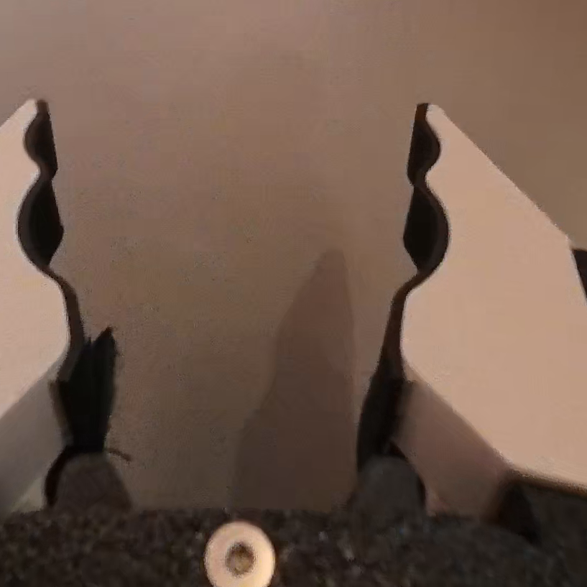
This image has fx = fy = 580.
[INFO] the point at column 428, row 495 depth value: 0.082 meters.
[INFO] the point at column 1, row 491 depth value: 0.069 meters.
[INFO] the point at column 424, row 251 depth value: 0.107 meters.
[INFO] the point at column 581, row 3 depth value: 0.212 meters.
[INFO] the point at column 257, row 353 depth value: 0.172 meters.
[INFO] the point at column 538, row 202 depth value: 0.183 meters.
